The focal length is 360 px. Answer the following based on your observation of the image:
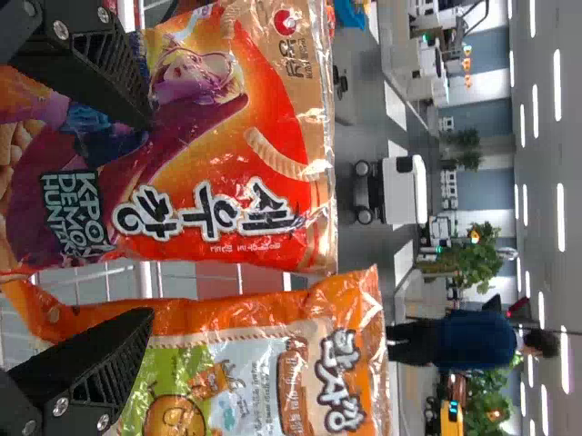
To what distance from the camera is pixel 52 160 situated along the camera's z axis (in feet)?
0.584

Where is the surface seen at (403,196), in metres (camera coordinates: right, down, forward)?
(1.101, -0.197, 3.648)

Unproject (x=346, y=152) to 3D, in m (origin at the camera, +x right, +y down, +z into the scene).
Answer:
(0.534, -0.660, 3.699)

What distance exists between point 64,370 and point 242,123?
13.0 cm

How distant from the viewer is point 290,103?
0.193m

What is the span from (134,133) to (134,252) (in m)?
0.062

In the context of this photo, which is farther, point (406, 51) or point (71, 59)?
point (406, 51)

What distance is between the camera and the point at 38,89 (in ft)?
0.581

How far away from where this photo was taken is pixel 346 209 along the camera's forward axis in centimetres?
364.7

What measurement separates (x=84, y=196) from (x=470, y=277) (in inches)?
280.14

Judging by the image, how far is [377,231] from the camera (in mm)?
4577

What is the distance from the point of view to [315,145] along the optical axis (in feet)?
0.638

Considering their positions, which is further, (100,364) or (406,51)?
(406,51)

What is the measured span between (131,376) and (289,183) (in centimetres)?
11.1

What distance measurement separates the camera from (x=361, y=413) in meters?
0.208

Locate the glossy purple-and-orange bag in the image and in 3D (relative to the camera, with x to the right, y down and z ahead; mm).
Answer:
(227, 154), at (-34, -31, 182)

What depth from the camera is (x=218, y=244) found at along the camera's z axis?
0.618 ft

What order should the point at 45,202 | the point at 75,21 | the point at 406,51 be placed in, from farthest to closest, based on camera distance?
the point at 406,51
the point at 45,202
the point at 75,21
